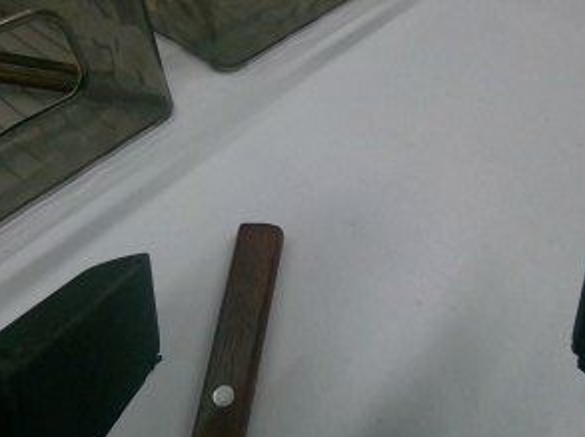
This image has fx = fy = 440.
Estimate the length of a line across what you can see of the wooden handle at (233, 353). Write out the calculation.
True span ≈ 1.5 cm
Opposite edges: (211, 348), (258, 359)
Apparent span = √((258 - 211)² + (359 - 348)²) = 48 px
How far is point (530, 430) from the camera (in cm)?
13.1
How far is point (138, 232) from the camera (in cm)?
16.4
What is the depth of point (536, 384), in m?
0.14
